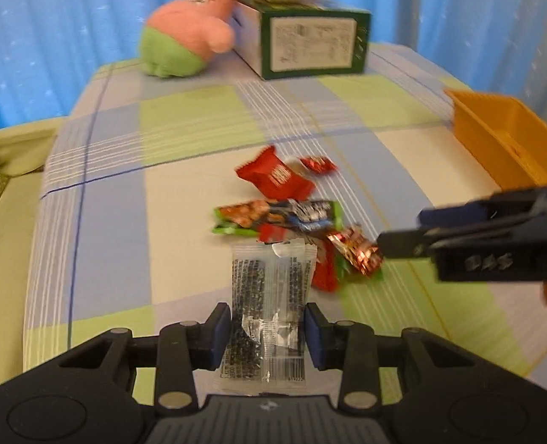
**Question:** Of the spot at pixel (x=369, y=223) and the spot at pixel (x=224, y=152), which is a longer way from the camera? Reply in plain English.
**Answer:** Probably the spot at pixel (x=224, y=152).

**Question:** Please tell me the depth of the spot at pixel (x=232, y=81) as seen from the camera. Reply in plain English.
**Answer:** Approximately 0.486 m.

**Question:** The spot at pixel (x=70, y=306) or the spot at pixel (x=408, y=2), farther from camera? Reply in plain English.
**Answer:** The spot at pixel (x=408, y=2) is the more distant one.

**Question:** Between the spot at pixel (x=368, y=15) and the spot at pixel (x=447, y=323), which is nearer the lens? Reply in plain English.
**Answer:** The spot at pixel (x=447, y=323).

